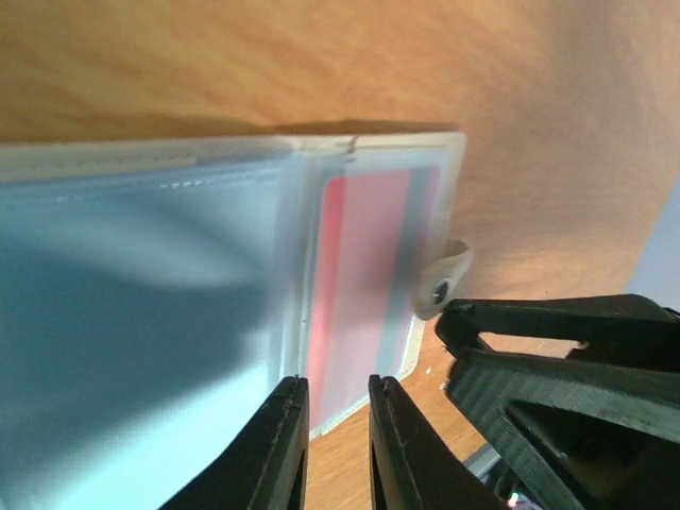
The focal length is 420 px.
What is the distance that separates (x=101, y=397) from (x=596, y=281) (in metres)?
0.472

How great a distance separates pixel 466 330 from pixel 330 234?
6.4cm

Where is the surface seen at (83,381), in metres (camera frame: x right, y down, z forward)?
(-0.050, 0.026, 0.082)

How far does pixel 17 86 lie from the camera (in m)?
0.061

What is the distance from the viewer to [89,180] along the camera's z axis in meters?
0.071

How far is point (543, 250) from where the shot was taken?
0.268 meters

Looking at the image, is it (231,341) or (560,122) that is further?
(560,122)

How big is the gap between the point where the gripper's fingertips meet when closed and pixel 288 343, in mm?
30

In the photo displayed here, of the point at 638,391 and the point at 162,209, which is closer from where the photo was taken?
the point at 162,209

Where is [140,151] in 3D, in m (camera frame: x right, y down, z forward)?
(-0.036, -0.018, 0.076)

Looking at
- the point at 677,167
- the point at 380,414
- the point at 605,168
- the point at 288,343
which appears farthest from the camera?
the point at 677,167

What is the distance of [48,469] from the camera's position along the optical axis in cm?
8.3

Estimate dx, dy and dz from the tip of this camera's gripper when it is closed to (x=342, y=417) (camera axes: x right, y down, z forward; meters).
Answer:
(0.002, 0.030, 0.066)

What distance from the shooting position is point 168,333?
3.57 inches

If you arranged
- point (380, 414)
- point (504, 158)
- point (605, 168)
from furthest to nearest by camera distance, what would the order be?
point (605, 168), point (504, 158), point (380, 414)

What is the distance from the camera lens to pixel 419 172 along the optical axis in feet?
0.445

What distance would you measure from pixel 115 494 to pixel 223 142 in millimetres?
85

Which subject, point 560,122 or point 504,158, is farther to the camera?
point 560,122

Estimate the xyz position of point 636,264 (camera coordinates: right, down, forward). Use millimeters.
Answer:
(443, 18, 607)

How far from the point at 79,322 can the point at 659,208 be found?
0.690 m

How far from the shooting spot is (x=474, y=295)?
214 mm

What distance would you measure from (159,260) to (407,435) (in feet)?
0.187

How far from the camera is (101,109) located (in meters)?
0.070

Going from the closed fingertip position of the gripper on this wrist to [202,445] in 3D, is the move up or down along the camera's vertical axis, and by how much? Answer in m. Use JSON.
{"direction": "down", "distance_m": 0.018}

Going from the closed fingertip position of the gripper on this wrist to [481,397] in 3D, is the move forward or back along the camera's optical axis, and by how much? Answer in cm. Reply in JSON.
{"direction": "forward", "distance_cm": 1.9}

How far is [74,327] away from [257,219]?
4.2cm

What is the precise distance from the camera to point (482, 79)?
5.78 inches
